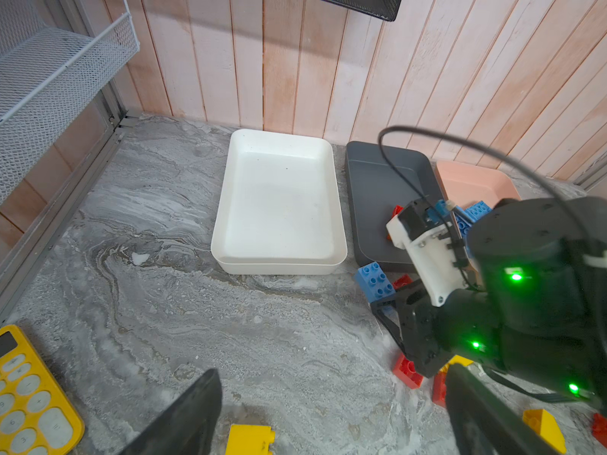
**Question:** Relative to the yellow block @ 251,440, which way is the yellow lego @ 539,419 in the photo: right or left?
**Answer:** right

**Question:** Measured against the yellow lego @ 539,419, does the white tray @ 279,225 sit left or right in the frame?
**Answer:** left

**Question:** The white tray @ 279,225 won't move. To reach it, does the yellow lego @ 539,419 go up or down in the image?
**Answer:** up

**Question:** Moving the yellow block @ 251,440 so it sits at the white tray @ 279,225: farther from the camera, or closer to the camera?
**Answer:** farther

**Question:** Moving forward 5 centimeters, would the gripper's fingertips stop short of the yellow lego @ 539,419? Yes or no?
**Answer:** yes

**Question:** On the screen, to get to the white tray @ 279,225, which vertical direction does the yellow block @ 251,440 need to take?
**Answer:** up

